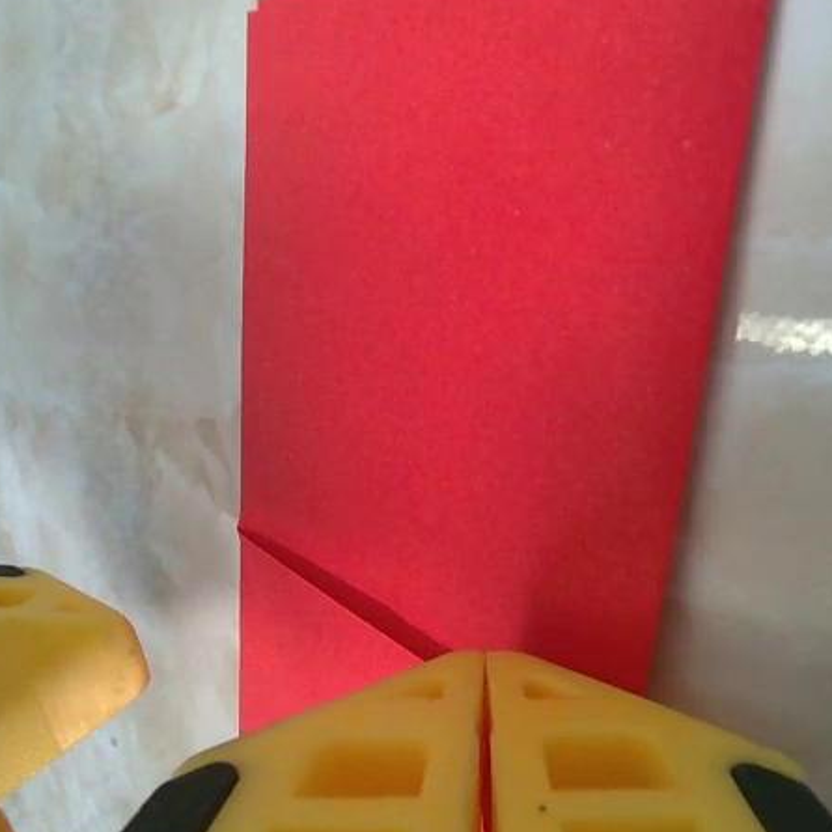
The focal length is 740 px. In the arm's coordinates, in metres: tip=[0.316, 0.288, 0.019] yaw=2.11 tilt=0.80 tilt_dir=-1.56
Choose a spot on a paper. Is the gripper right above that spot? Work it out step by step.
Paper: pixel (484, 290)
Where the gripper would land: (539, 659)
Error right in the image ≈ -0.007 m
Error up in the image ≈ 0.051 m
Image right, in the arm's axes = (cos(yaw), sin(yaw)) = (cos(2.11), sin(2.11)) = (-0.513, 0.858)
Image up, in the arm's axes = (-sin(yaw), cos(yaw)) = (-0.858, -0.513)
Move = error right × image right + error up × image up = -0.007 × (-0.513, 0.858) + 0.051 × (-0.858, -0.513) = (-0.040, -0.032) m
Goal = tip + move = (0.316, 0.288) + (-0.040, -0.032) = (0.276, 0.256) m
Distance to move = √((-0.040)² + (-0.032)²) = 0.051 m
Lined up (within 0.02 m)? 0.051 ≥ 0.02, so no
